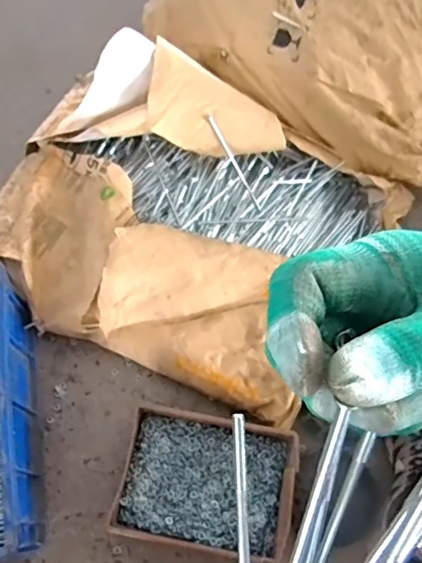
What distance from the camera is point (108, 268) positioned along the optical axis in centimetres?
76.5

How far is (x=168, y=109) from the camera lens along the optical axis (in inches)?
32.04

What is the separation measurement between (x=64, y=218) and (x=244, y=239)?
0.977 ft

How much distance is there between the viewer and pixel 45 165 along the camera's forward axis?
872 mm

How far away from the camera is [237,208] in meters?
0.886

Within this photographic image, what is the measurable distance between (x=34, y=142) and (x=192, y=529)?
0.671m

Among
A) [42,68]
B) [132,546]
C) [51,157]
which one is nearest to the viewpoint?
[132,546]

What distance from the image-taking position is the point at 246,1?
2.823 ft

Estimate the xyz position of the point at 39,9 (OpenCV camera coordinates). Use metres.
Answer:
(-0.377, -0.593, 1.185)

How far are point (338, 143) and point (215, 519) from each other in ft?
2.024

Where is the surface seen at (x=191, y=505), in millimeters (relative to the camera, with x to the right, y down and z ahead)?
(-27, 316, 708)

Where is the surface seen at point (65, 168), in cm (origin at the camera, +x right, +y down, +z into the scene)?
(-24.0, -18.6, 87.3)

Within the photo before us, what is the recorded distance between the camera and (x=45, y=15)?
3.891 feet

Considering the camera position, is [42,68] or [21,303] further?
[42,68]

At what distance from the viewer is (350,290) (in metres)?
0.207

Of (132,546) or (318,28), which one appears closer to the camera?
(132,546)

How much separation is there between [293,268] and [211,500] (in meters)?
0.597

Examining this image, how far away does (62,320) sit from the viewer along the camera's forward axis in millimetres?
804

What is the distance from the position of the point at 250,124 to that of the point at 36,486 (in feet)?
2.139

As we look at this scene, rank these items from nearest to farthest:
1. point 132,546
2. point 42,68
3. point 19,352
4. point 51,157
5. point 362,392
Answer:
point 362,392, point 132,546, point 19,352, point 51,157, point 42,68

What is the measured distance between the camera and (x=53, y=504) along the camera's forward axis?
73.0 centimetres

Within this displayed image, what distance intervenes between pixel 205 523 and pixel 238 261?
379 millimetres
